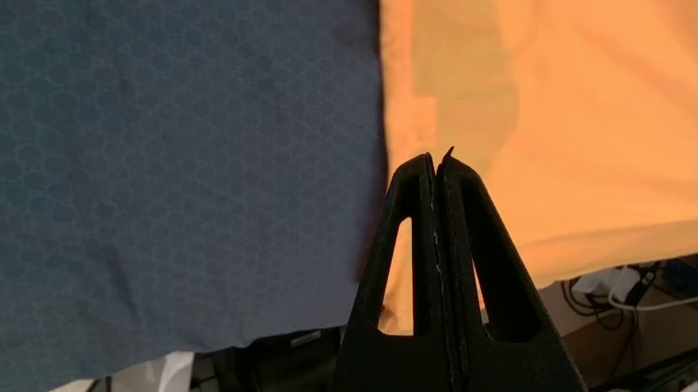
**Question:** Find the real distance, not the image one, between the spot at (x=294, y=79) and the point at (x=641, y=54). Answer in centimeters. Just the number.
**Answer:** 21.6

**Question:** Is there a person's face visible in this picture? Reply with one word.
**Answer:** No

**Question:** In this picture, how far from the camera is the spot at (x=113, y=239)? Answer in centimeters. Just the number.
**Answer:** 21.0

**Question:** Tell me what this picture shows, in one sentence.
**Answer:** A black gripper is held over a dark patterned cloth and a bright orange cloth lying side by side, with some cables and clutter beyond their edges.

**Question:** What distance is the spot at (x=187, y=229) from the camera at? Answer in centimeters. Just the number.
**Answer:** 22.3

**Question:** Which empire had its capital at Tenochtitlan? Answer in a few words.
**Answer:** The Aztec Empire

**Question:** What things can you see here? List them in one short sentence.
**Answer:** I can see a dark blue-grey patterned cloth, an orange cloth, black gripper fingers, and some cables.

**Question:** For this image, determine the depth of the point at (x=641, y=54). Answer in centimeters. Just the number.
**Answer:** 30.4

